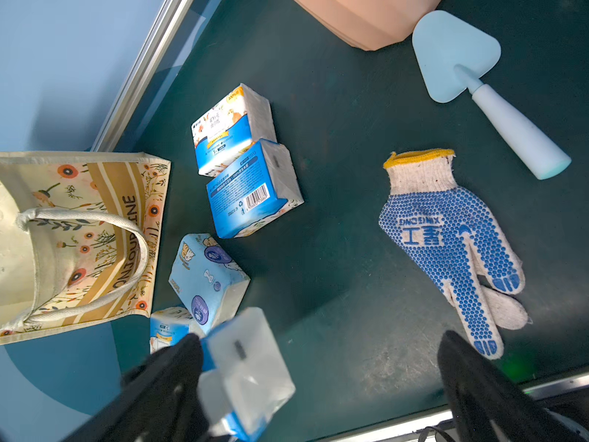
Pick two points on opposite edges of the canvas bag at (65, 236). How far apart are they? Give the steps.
True span: about 30.8 cm
Opposite edges: (65, 152), (65, 330)
Span in the image = 330 - 152 = 178 px
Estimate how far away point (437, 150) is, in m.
0.277
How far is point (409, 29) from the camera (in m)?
0.289
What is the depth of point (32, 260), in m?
0.373
